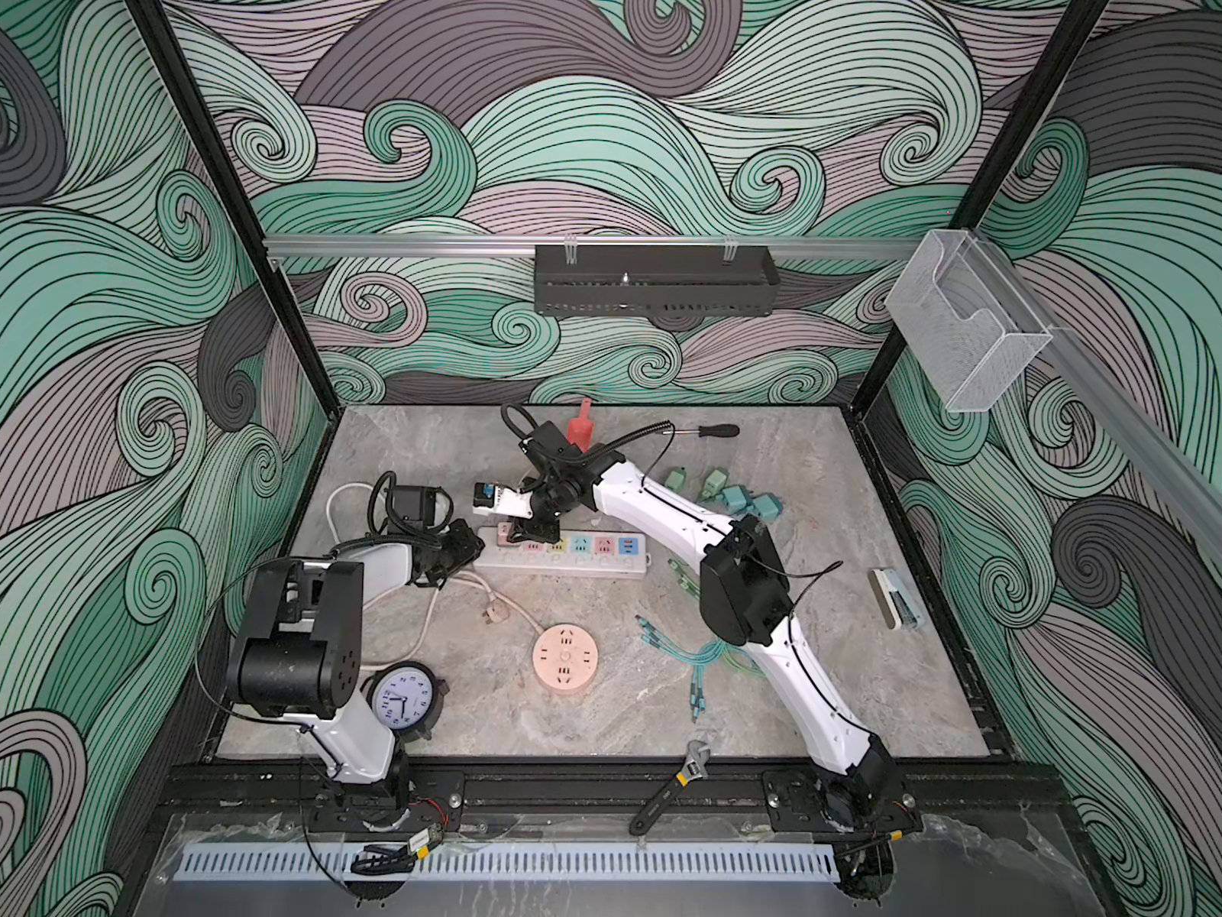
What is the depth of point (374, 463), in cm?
113.8
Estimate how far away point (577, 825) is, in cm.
73.9
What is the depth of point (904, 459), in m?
1.125
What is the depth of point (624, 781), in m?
0.777
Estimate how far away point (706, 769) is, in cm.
77.2
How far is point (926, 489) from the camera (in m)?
1.062
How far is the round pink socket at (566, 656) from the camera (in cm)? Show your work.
True size ≈ 10.4 cm
Endpoints: (541, 681), (590, 632)
Size in pixels = √((590 − 541)² + (681 − 632)²) = 69 px
Focal length ≈ 550 px
Distance from the camera = focal length × true size / size in pixels = 550 × 10.4 / 69 = 82.9 cm
